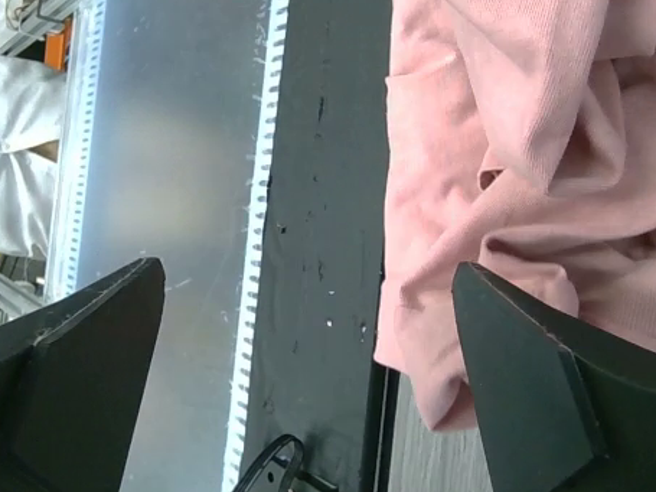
nearer of point 196,186 and point 496,283 = Point 496,283
camera distance point 245,323 minus point 573,331 = 12 in
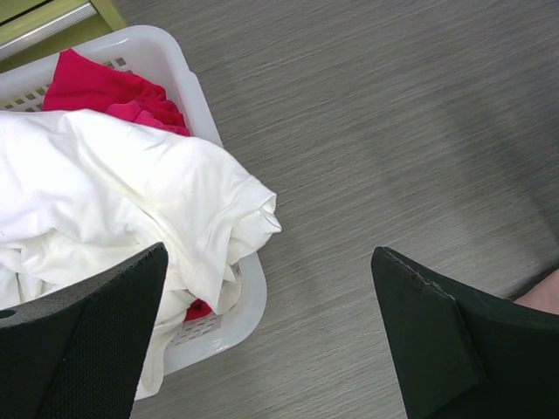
nearer of point 169,396 and point 249,55 = Point 169,396
camera distance point 171,305 minus point 455,395 = 7 in
